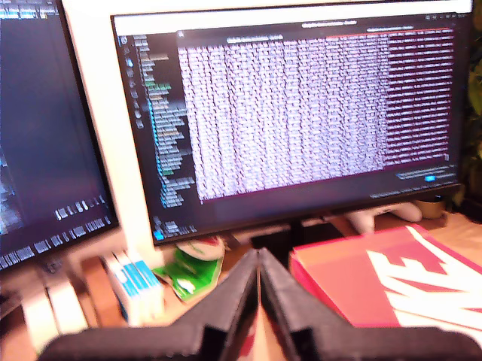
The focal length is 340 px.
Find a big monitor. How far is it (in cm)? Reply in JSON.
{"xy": [290, 112], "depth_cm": 51.4}
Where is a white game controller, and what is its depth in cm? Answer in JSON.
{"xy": [362, 219], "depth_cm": 71.5}
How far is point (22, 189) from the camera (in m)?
0.45
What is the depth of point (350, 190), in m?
0.58
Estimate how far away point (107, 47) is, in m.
0.50
